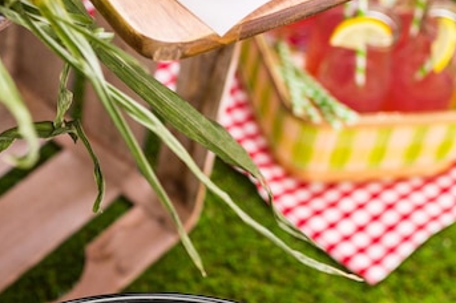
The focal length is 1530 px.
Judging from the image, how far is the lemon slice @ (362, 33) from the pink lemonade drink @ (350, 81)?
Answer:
0.08 m
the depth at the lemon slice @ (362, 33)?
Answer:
1.41 m
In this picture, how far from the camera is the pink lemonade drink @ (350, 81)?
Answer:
1.48 m
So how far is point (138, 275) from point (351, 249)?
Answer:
0.21 m
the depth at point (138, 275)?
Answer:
1.41 m
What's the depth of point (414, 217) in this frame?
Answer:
1.48 m
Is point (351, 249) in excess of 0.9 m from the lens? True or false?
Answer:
true
